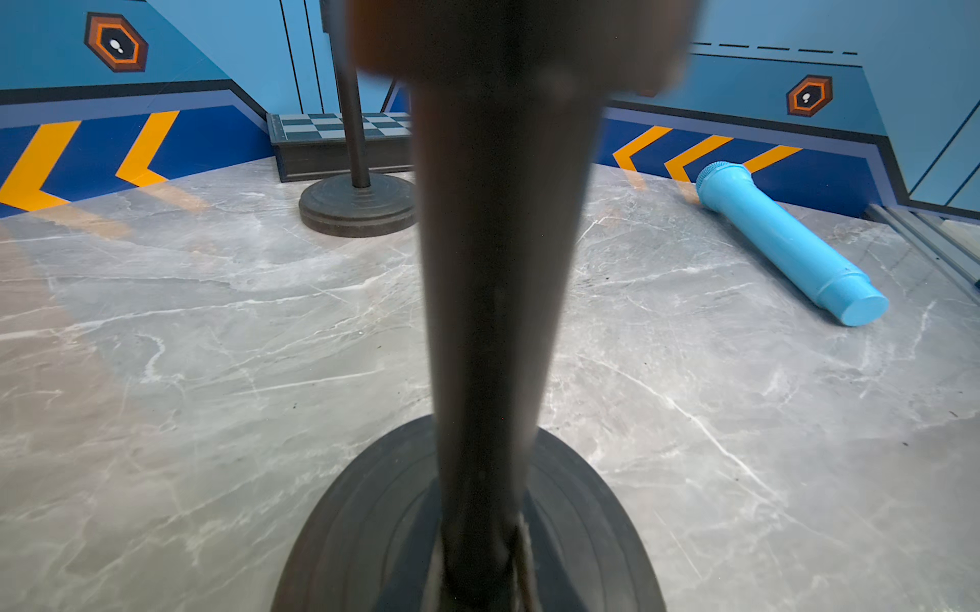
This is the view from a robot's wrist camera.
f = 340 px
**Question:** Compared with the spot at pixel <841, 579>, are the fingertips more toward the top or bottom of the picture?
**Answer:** top

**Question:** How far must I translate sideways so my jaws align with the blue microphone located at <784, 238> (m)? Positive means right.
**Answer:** +0.253

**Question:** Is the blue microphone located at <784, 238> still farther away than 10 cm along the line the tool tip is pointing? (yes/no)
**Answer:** yes

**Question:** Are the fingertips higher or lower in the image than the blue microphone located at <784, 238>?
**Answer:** lower

